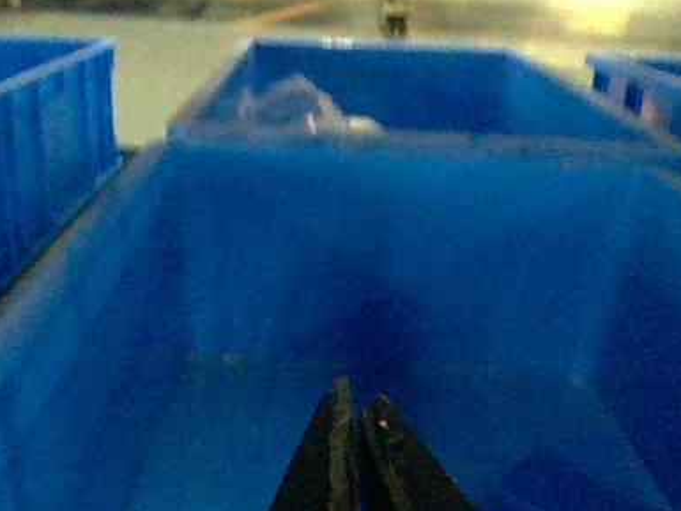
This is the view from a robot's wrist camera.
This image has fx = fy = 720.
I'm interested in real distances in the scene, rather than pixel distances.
Straight-line distance, pixel (x=635, y=297) to pixel (x=32, y=264): 510 mm.
Seen from the camera, pixel (x=32, y=264) lies at a depth of 651 mm.
The camera sees pixel (x=637, y=200) at a depth of 447 mm.
Pixel (x=200, y=264) sits deeper in the scene than pixel (x=549, y=510), by 149 mm.
The camera is separated from pixel (x=289, y=508) by 74 mm.
Between pixel (x=133, y=271) and pixel (x=635, y=297), the one that lies farther from the camera is pixel (x=635, y=297).
In the real scene, pixel (x=133, y=271) and pixel (x=637, y=200) are separated by 302 mm, point to point.
